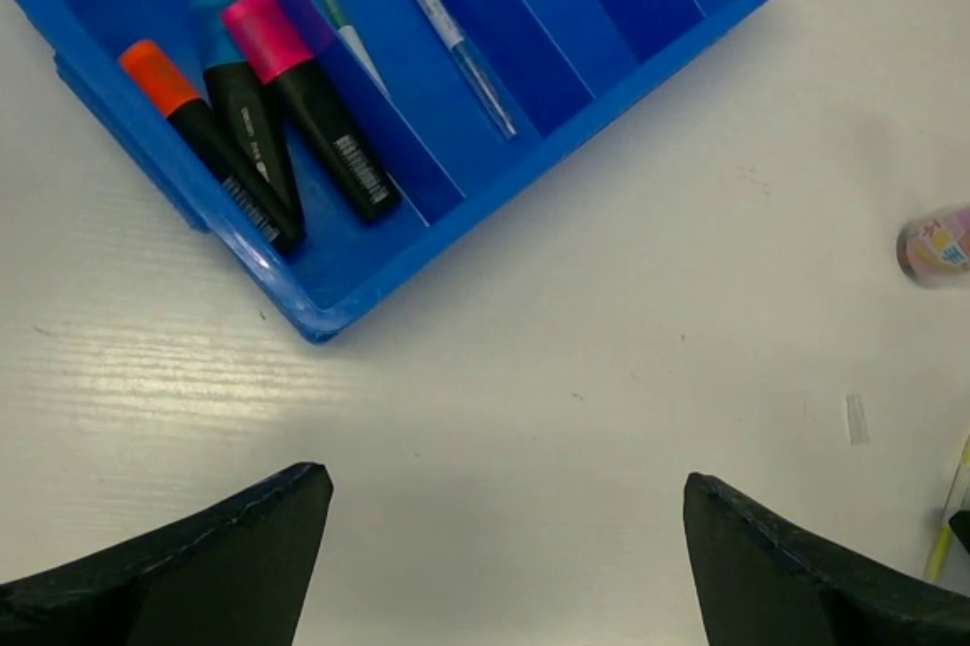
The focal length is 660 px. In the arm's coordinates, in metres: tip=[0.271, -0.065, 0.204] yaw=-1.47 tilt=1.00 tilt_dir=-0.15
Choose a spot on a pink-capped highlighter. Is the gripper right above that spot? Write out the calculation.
Pink-capped highlighter: pixel (287, 67)
Where the gripper would land: (380, 465)
Gap right in the image ≈ -0.050 m
Gap up in the image ≈ 0.176 m
Image right, in the arm's axes = (cos(yaw), sin(yaw)) = (cos(-1.47), sin(-1.47)) = (0.101, -0.995)
Image up, in the arm's axes = (-sin(yaw), cos(yaw)) = (0.995, 0.101)
Move = gap right × image right + gap up × image up = -0.050 × (0.101, -0.995) + 0.176 × (0.995, 0.101) = (0.170, 0.068) m
Goal = tip + move = (0.271, -0.065) + (0.170, 0.068) = (0.441, 0.003) m
Length of the move = √(0.170² + 0.068²) = 0.183 m
Lined up (within 0.02 m)? 0.183 ≥ 0.02, so no
